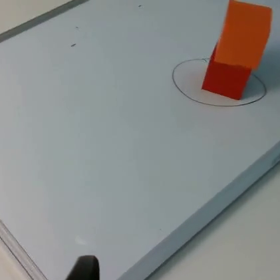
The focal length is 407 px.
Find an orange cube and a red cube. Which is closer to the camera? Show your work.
Orange cube: pixel (243, 32), depth ≈ 44.8 cm
Red cube: pixel (225, 78), depth ≈ 49.7 cm
Compare the depths: 44.8 < 49.7
Closer: orange cube
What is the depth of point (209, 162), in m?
0.46
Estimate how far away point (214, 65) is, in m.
0.49
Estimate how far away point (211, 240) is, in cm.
40.8
